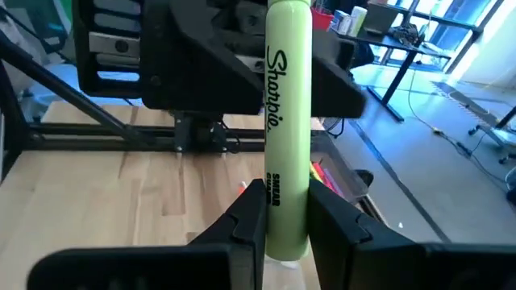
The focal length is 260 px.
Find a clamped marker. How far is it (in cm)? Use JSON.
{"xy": [288, 121], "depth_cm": 8.7}
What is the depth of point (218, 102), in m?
0.11
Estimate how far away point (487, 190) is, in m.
2.37
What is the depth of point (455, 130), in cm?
315.6
